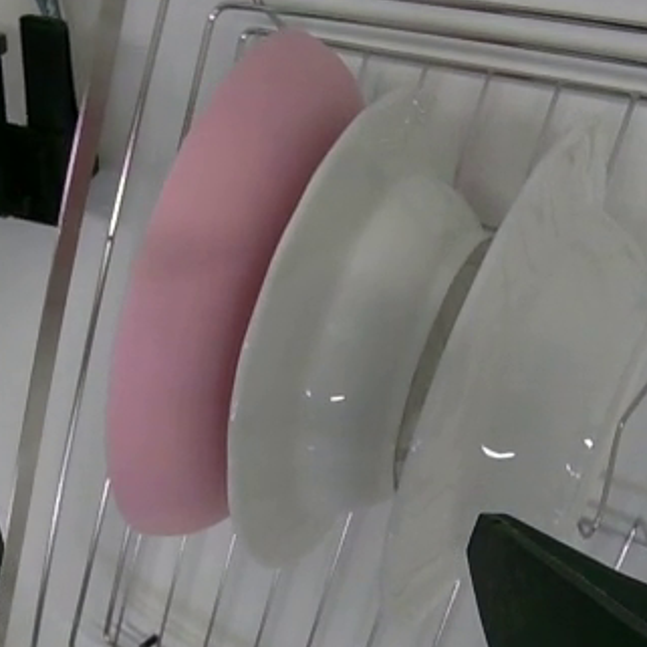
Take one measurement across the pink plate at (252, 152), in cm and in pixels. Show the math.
Physical span ≈ 17.0 cm
Edge pixels: (134, 527), (298, 33)
Span in pixels = √((298 − 134)² + (527 − 33)²) = 521 px
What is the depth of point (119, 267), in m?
0.482
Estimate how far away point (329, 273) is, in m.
0.235
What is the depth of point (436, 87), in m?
0.369
